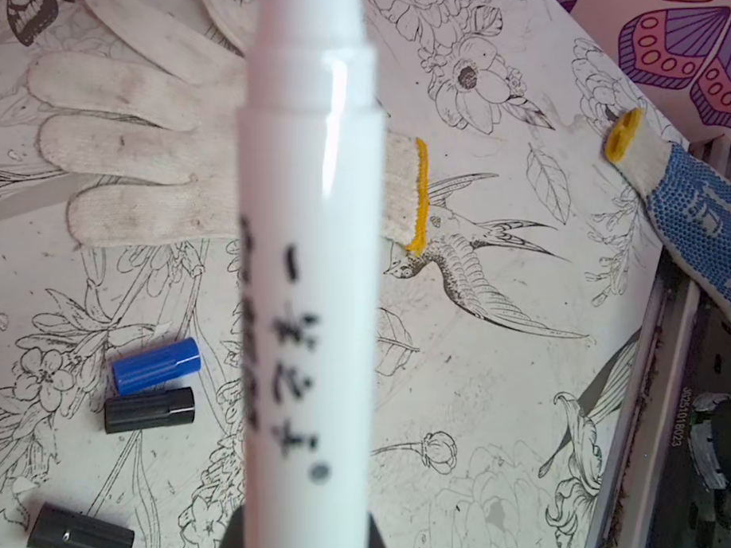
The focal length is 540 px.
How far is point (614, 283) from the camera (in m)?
0.375
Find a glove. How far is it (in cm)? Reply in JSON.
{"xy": [698, 209], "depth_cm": 41.7}
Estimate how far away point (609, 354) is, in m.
0.348
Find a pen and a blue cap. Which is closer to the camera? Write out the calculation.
Pen: pixel (310, 116), depth: about 4.5 cm
Blue cap: pixel (141, 372), depth: about 21.5 cm
Compare the depths: 4.5 < 21.5
Closer: pen
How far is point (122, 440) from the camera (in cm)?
21.3
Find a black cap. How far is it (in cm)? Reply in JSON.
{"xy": [72, 534], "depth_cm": 18.6}
